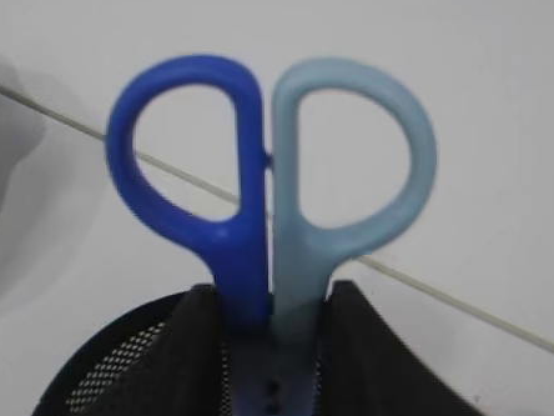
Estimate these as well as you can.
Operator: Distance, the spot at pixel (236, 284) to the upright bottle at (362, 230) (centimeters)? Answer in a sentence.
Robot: I can't spot any upright bottle.
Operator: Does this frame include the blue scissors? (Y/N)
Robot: Y
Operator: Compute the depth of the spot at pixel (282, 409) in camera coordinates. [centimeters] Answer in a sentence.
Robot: The estimated depth of the spot at pixel (282, 409) from the camera is 12.3 centimetres.
